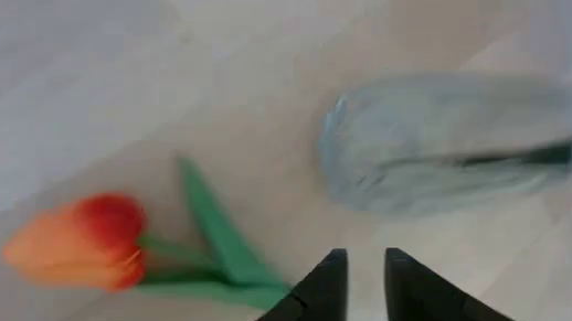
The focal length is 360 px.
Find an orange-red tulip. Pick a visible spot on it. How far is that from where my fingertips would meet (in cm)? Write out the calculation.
Where the fingertips would meet: pixel (354, 262), depth: about 11.0 cm
Orange-red tulip: pixel (75, 242), depth: about 14.9 cm
Ahead = object depth - fingertip depth = 14.9 - 11.0 = 3.9 cm
Right of the fingertips: about -11.4 cm
Down from the fingertips: about -0.1 cm
Straight-line distance = sqrt(ahead^2 + right^2 + down^2) = sqrt(3.9^2 + (-11.4)^2 + (-0.1)^2) = 12.0 cm
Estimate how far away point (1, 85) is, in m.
0.136
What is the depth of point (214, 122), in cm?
17.2
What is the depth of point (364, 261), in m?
0.218
